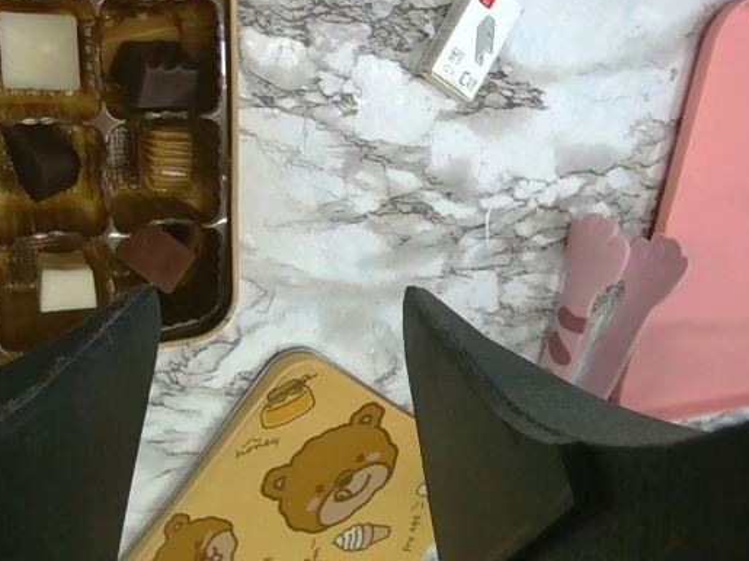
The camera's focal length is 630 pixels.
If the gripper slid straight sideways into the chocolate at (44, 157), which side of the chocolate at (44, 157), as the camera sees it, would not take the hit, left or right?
left
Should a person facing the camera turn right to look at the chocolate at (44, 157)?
yes
